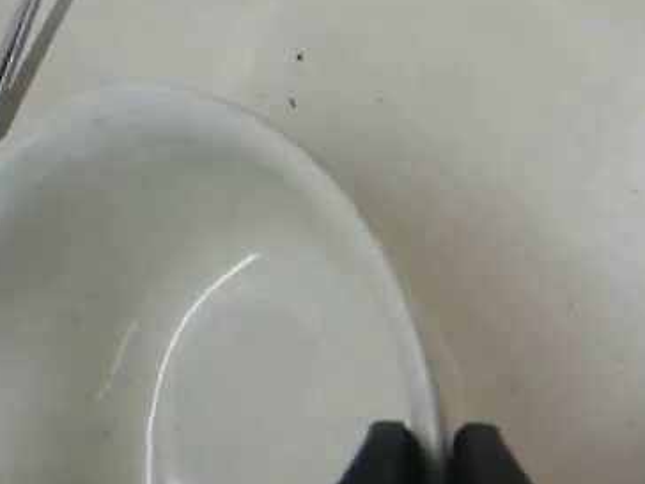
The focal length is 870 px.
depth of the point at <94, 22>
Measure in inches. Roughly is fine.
around 9 in
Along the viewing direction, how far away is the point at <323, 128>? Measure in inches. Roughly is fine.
around 8 in
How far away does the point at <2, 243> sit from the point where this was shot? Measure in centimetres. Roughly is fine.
around 17 cm
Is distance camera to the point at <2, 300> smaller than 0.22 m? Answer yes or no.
yes
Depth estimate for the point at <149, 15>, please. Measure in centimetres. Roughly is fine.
around 22 cm
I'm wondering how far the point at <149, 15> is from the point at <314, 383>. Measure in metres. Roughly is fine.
around 0.10 m
